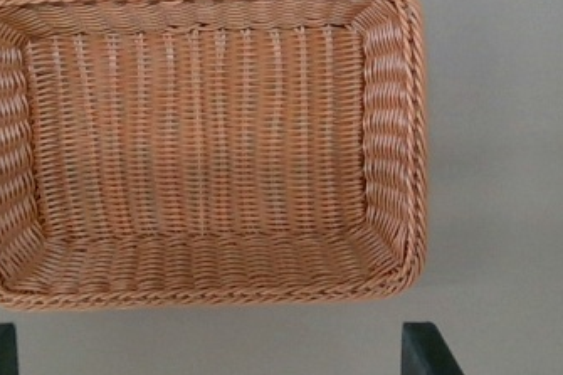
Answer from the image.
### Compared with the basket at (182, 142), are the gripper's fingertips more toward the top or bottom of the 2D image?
The gripper's fingertips are closer to the bottom edge than the basket at (182, 142).

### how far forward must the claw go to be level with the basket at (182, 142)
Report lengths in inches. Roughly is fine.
Something like 15 inches.

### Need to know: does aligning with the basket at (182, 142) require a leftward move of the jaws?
yep

